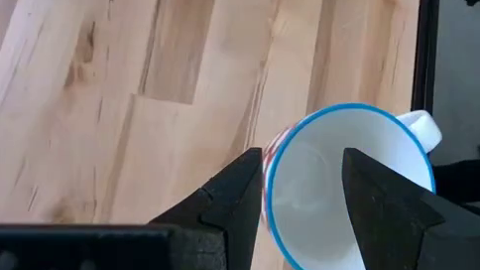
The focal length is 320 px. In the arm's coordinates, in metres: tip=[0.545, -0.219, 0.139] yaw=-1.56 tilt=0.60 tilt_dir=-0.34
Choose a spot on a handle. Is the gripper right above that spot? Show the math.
Handle: pixel (424, 128)
Spot straight below the gripper: (250, 171)
Offset right in the picture ≈ 0.079 m
Offset up in the picture ≈ 0.020 m
Picture right, in the arm's axes = (cos(yaw), sin(yaw)) = (cos(-1.56), sin(-1.56)) = (0.011, -1.000)
Picture up, in the arm's axes = (-sin(yaw), cos(yaw)) = (1.000, 0.011)
Move = offset right · picture right + offset up · picture up = 0.079 · (0.011, -1.000) + 0.020 · (1.000, 0.011) = (0.021, -0.079) m
Goal = tip + move = (0.545, -0.219) + (0.021, -0.079) = (0.566, -0.298) m
Length of the move = √(0.021² + (-0.079)²) = 0.082 m
Lined up (within 0.02 m)? 0.082 ≥ 0.02, so no
